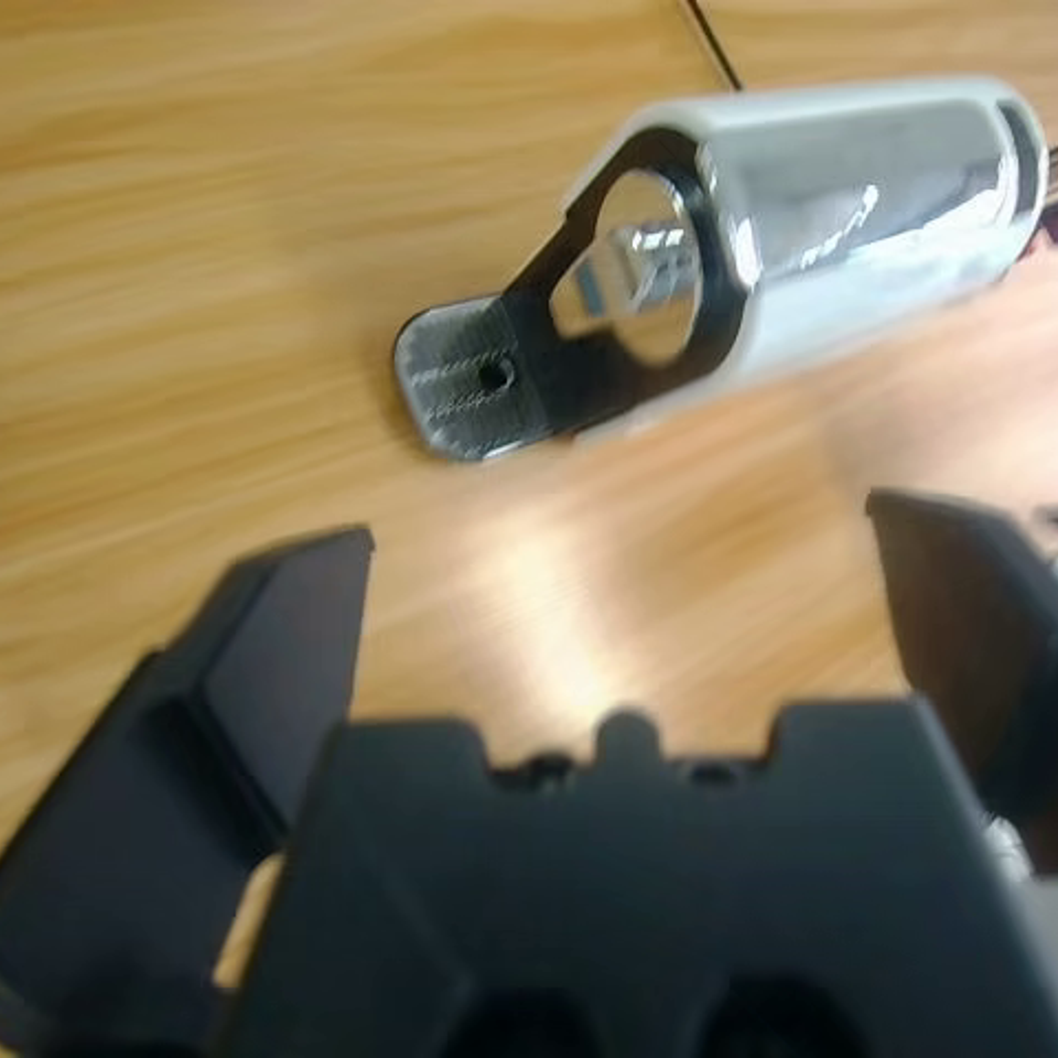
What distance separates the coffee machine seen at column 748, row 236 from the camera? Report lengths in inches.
Around 8.7 inches.
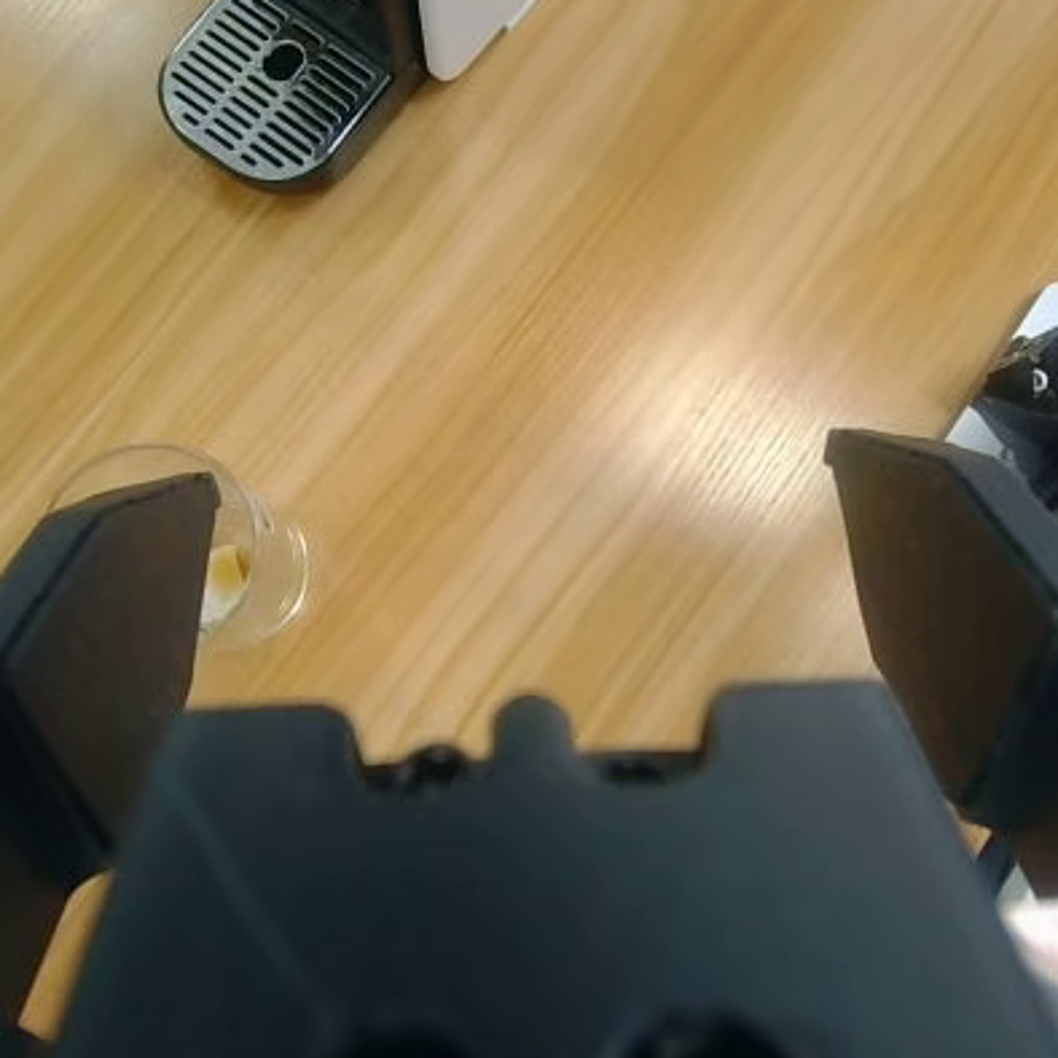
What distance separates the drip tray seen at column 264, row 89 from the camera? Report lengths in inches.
Around 13.3 inches.
